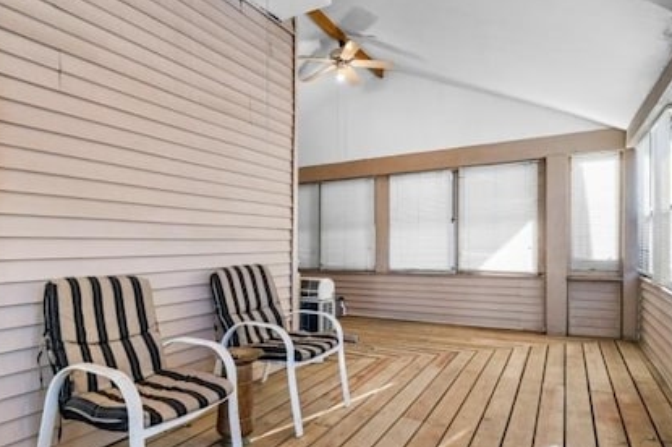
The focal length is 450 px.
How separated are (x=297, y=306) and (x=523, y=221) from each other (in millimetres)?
3375

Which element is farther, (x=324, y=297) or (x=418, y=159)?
(x=418, y=159)

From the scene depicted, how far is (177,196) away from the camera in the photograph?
9.22ft

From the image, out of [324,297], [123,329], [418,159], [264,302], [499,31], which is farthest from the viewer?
[418,159]

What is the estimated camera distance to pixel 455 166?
20.8 ft

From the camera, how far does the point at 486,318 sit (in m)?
6.09

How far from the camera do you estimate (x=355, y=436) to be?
2480mm

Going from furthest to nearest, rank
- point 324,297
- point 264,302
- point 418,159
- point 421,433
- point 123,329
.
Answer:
1. point 418,159
2. point 324,297
3. point 264,302
4. point 421,433
5. point 123,329

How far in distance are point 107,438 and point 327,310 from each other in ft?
10.9

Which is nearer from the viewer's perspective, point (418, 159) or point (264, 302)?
point (264, 302)

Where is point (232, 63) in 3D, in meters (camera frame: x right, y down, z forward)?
(-0.79, -1.18, 3.39)

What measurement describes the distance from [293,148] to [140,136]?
1.80m

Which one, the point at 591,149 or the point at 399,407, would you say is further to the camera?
the point at 591,149

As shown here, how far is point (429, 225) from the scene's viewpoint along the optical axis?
6.56 meters

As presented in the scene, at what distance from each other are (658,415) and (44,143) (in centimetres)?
388

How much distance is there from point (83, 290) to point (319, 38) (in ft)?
15.0

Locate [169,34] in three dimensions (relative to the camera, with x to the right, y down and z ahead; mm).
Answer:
(-1047, -1162, 2800)

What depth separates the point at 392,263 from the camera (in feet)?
22.3

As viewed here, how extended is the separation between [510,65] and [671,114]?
136cm

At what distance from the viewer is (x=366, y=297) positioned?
22.7ft

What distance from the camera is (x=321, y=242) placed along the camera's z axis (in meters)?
7.39

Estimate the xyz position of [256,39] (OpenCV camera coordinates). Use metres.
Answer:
(-0.65, -1.45, 3.67)

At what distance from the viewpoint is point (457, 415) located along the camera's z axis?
2870 mm
